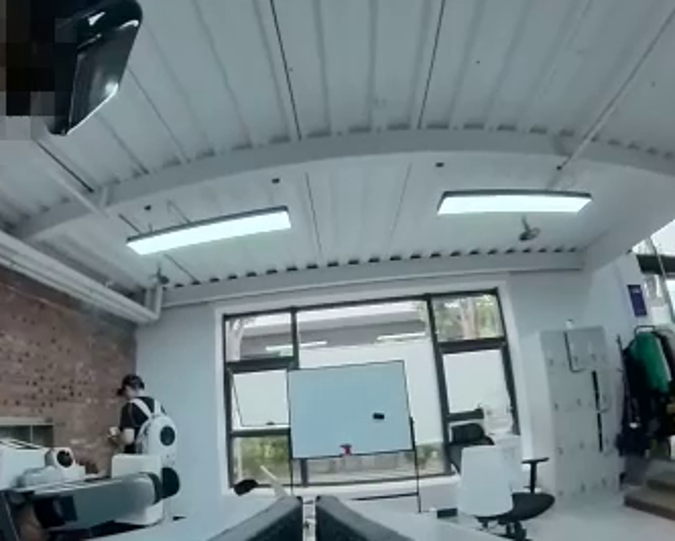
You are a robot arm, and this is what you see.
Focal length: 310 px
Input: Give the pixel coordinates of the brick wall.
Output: x=37, y=361
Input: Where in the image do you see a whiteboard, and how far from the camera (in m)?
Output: x=350, y=407, 2.8 meters
